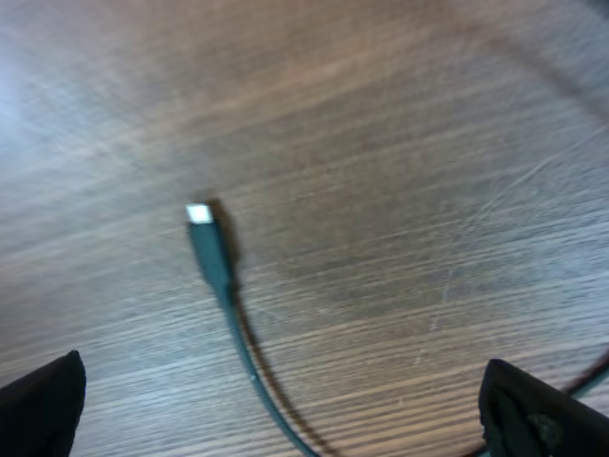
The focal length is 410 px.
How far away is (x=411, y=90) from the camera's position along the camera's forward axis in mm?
133

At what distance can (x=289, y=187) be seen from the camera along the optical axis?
14.4cm

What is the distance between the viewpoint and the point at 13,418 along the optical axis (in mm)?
68

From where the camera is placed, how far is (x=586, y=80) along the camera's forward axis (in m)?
0.134

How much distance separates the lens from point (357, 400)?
7.00 inches

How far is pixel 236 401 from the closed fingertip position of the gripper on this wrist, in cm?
9.5

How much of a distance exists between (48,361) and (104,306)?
0.129 feet

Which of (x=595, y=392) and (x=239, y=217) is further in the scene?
(x=595, y=392)

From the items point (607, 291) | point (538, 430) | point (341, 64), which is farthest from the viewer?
point (607, 291)

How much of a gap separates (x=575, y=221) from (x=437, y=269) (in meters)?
0.051

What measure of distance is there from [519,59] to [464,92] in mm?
18

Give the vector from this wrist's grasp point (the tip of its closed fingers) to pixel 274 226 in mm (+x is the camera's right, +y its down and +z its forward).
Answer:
(-6, -35, 54)

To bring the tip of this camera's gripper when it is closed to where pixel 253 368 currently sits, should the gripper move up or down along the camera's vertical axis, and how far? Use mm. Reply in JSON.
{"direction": "down", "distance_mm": 24}

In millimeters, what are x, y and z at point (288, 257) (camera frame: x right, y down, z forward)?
(-6, 11, 153)

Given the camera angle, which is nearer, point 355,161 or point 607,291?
point 355,161

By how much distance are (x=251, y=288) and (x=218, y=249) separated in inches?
0.82

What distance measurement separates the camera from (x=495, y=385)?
0.092 metres

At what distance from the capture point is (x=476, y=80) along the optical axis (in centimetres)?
13.3

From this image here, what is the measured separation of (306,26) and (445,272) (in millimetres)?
99

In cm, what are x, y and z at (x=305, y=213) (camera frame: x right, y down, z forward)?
(0.0, -0.5, 14.7)

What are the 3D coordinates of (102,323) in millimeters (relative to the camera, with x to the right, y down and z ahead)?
(-82, 38, 162)

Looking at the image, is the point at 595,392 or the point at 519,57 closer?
the point at 519,57

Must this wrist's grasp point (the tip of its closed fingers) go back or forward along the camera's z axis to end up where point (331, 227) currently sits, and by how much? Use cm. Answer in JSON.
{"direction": "forward", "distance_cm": 5.4}

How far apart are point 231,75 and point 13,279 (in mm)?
116

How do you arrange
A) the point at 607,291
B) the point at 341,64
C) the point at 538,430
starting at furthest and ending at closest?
the point at 607,291
the point at 341,64
the point at 538,430

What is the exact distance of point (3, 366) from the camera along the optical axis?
0.168 metres

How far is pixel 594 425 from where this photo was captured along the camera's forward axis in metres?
0.066
